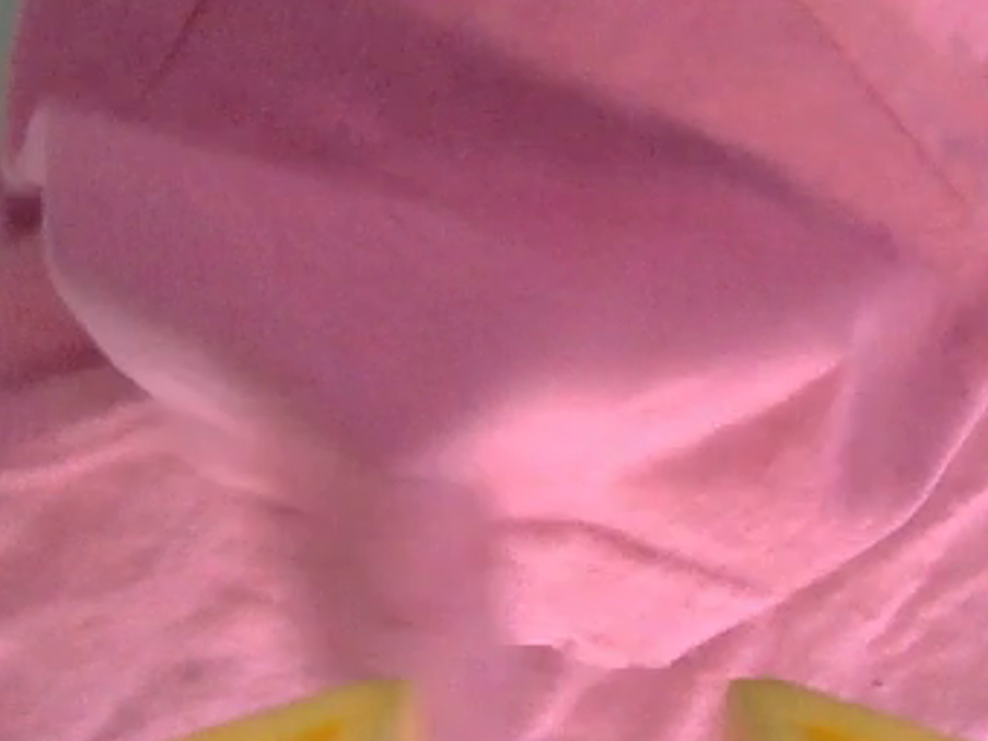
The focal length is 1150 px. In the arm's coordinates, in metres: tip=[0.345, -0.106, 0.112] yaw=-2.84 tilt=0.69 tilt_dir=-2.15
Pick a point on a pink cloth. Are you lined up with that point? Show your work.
Pink cloth: at (704, 155)
Spot straight below the gripper: (264, 465)
Error right in the picture: about 0.088 m
Error up in the picture: about 0.047 m
Picture right, in the arm's axes = (cos(yaw), sin(yaw)) = (cos(-2.84), sin(-2.84)) = (-0.955, -0.297)
Picture up, in the arm's axes = (-sin(yaw), cos(yaw)) = (0.297, -0.955)
Move = error right * picture right + error up * picture up = 0.088 * (-0.955, -0.297) + 0.047 * (0.297, -0.955) = (-0.070, -0.071) m
Target = tip + move = (0.345, -0.106) + (-0.070, -0.071) = (0.275, -0.177) m
Length of the move = sqrt((-0.070)^2 + (-0.071)^2) = 0.100 m
Lined up (within 0.02 m)? 0.100 >= 0.02, so no
